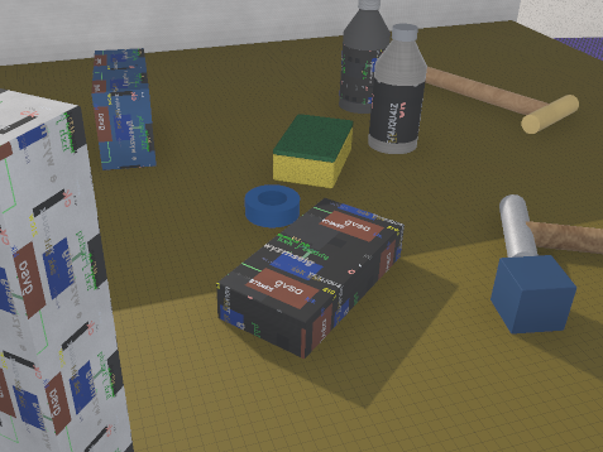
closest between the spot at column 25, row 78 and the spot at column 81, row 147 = The spot at column 81, row 147.
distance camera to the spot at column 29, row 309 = 29.5 centimeters.
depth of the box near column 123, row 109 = 77.2 centimeters.
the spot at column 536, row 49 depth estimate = 124.6 centimeters.
